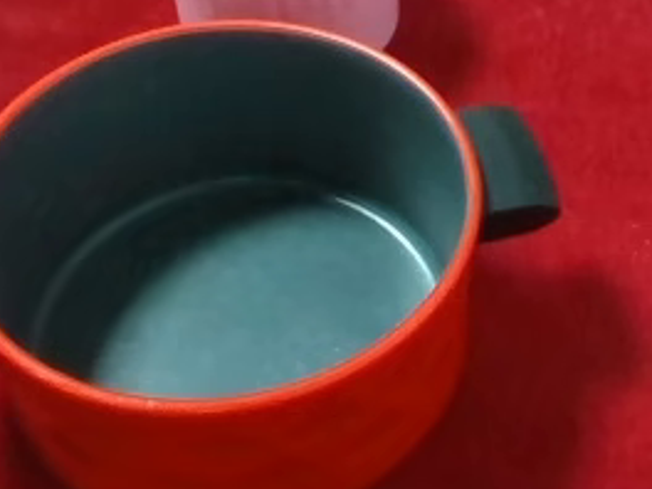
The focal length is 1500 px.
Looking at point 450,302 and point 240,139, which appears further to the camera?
point 240,139

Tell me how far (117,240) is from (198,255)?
0.088 ft

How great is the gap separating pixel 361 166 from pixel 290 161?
26mm

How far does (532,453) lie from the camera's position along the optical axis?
1.430 ft

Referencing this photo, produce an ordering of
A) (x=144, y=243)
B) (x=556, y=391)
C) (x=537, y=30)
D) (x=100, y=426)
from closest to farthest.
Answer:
(x=100, y=426) < (x=556, y=391) < (x=144, y=243) < (x=537, y=30)

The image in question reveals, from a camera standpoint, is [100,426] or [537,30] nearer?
[100,426]

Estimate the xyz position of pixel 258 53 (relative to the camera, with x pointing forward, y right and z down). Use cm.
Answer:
(46.8, -2.1, -5.9)

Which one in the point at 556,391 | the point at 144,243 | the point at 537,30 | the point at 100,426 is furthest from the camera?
the point at 537,30

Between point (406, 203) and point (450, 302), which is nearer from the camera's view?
point (450, 302)

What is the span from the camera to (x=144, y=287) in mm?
478

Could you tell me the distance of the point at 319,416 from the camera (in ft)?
1.26

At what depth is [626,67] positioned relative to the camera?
0.54 meters

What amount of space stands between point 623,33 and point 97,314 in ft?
0.72

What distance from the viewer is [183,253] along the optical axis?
48.6cm

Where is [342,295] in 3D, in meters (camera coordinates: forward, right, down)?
(0.471, 0.005, 0.016)

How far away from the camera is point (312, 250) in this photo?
1.586 ft

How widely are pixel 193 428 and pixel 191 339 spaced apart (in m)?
0.09

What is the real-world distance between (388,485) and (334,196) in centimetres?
10.7

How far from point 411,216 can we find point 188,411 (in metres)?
0.13

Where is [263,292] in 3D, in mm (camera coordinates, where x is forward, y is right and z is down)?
(473, -19, 15)

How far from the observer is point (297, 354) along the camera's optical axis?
1.500ft

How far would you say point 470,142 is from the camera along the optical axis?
1.375ft

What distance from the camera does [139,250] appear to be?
487 millimetres
